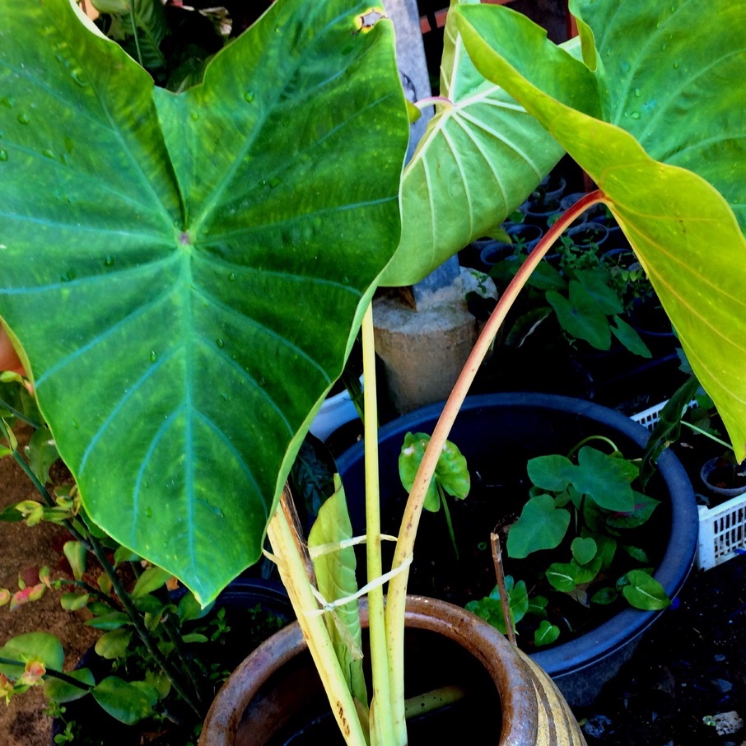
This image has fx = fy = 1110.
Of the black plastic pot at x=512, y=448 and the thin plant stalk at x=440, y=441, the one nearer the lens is the thin plant stalk.
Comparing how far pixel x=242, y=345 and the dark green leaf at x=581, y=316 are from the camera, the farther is the dark green leaf at x=581, y=316.
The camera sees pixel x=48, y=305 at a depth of 102.2 cm.
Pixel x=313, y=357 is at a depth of 102.5 cm.
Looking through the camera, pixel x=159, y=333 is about 105.5 cm away.
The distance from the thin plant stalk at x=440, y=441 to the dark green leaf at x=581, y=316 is 73.1 cm.
